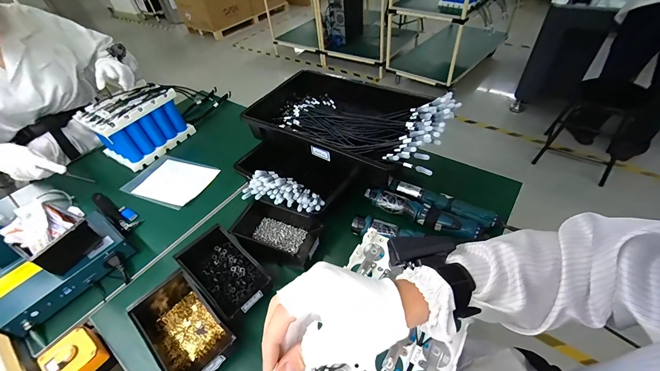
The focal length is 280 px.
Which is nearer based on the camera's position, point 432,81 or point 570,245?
point 570,245

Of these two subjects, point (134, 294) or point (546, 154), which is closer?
point (134, 294)

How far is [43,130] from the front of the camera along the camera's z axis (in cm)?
84.6

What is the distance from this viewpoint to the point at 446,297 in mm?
251

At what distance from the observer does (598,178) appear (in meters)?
1.724

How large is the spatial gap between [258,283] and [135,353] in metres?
0.232

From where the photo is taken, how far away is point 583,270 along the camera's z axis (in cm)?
28.2

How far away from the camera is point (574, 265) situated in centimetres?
28.6

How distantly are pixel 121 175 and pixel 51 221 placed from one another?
0.356 meters

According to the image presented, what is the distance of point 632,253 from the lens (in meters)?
0.250

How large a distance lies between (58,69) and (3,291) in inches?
25.17

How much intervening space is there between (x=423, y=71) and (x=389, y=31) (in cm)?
47.3

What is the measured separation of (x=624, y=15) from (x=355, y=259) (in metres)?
2.098

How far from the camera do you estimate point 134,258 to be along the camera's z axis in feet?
2.140

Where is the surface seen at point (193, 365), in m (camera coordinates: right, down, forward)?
(-0.234, 0.308, 0.487)

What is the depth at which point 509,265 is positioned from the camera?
28.7 cm

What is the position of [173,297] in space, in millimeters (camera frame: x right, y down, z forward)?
(-303, 217, 553)

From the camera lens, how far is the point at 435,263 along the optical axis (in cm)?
30.7

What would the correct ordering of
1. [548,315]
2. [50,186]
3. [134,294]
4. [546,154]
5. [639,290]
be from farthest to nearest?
[546,154] → [50,186] → [134,294] → [548,315] → [639,290]

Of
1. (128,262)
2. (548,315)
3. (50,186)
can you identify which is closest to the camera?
(548,315)

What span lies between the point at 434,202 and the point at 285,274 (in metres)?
0.363

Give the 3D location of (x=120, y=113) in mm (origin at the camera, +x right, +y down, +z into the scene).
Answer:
(-601, -206, 816)
